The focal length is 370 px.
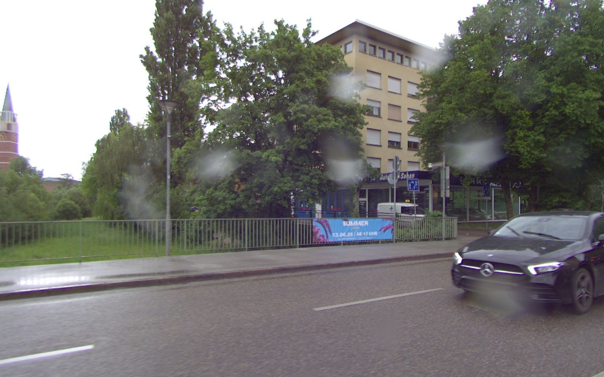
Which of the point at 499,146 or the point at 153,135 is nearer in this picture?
the point at 499,146

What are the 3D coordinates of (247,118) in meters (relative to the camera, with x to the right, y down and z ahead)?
(-3.23, -3.95, 21.30)

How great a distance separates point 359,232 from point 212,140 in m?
14.4

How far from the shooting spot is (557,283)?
551 centimetres

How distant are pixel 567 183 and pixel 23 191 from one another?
192 feet

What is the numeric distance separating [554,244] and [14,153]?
8048 cm

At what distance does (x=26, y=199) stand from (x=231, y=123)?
4230 centimetres

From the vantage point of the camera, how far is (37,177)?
59.8 metres

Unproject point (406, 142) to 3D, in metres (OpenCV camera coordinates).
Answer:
(11.67, -5.01, 42.11)

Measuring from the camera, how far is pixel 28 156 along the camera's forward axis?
6709cm

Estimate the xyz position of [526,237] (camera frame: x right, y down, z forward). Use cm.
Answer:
(351, 74, 590)

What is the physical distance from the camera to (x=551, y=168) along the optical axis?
24.0 meters

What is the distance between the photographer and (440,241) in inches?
585

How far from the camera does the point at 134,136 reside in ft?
148

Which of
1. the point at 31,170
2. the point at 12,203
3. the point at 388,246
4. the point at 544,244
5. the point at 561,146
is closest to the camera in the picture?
the point at 544,244

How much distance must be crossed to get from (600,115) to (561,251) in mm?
22286

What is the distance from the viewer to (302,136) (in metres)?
20.9

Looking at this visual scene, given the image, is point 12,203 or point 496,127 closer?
point 496,127

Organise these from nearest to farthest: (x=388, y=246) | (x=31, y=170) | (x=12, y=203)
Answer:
(x=388, y=246) < (x=12, y=203) < (x=31, y=170)

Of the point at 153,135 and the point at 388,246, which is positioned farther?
the point at 153,135

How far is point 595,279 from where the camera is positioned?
229 inches

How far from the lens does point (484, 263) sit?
244 inches

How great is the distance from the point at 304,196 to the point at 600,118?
16978 mm
